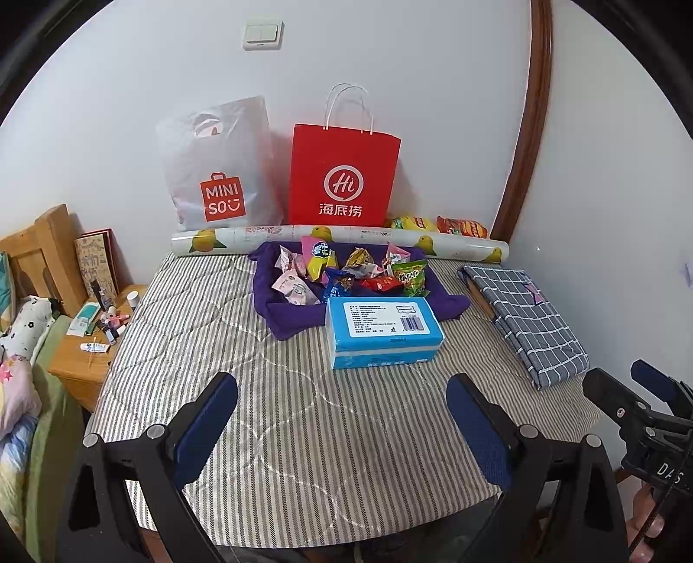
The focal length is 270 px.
Say the depth of the blue tissue pack located at [383, 329].
a) 34.3 cm b) 62.0 cm
a)
depth of the purple cloth located at [286, 312]
a) 17.8 cm b) 81.6 cm c) 38.1 cm
c)
How far into the scene is the surface at [560, 283], counting from the camera?
a) 57.4 cm b) 12.2 cm c) 5.6 cm d) 26.4 cm
a)
Compared with the surface at [473, 108], is the surface at [225, 377] closer to the camera?
a) Yes b) No
a)
